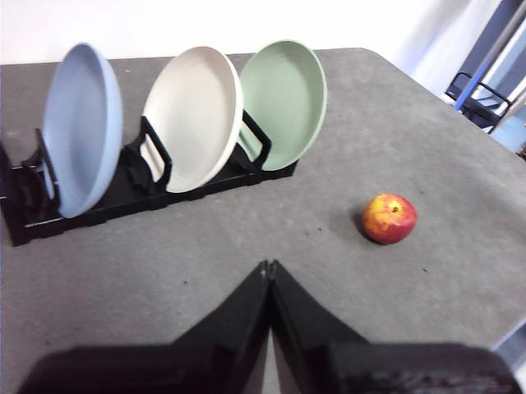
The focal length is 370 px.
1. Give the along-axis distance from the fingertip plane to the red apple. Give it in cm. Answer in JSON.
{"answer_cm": 36.8}
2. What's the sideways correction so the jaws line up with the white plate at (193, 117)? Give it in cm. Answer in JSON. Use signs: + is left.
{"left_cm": 10.9}
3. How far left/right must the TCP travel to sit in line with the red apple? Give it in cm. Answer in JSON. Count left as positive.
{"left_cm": -17.1}
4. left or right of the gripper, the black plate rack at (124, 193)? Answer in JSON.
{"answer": "left"}
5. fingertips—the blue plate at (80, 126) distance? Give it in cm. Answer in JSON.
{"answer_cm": 42.5}
